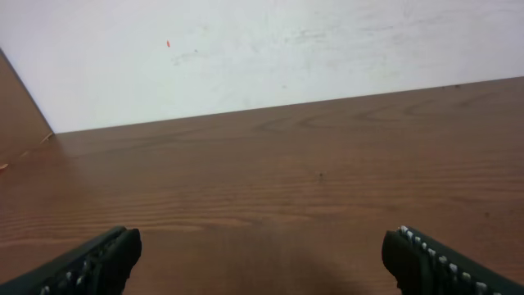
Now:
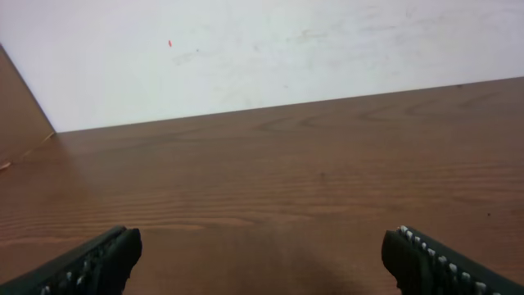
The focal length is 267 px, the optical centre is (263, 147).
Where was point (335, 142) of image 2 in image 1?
[333, 142]
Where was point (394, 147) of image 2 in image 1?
[392, 147]
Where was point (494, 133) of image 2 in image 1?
[492, 132]
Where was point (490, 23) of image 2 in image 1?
[488, 23]
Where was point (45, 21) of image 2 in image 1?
[43, 22]
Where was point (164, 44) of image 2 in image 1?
[162, 45]
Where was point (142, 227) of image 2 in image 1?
[140, 228]
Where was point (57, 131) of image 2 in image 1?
[55, 132]
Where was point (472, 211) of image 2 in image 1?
[470, 211]
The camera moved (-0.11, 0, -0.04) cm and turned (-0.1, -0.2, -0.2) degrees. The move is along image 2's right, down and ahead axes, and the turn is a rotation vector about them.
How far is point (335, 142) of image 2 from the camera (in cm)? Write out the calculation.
In image 1: (333, 142)
Lens distortion: small
With the camera's turn undone = (333, 142) rotated by (0.1, 0.2, 0.2) degrees = (334, 142)
Disparity in x = 334 − 335 = -1 px, too small to triangulate
Depth ≈ 45.3 cm
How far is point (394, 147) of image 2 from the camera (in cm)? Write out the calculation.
In image 1: (392, 147)
Lens distortion: small
With the camera's turn undone = (392, 147) rotated by (0.1, 0.2, 0.2) degrees = (393, 147)
Disparity in x = 393 − 394 = -1 px, too small to triangulate
Depth ≈ 41.7 cm
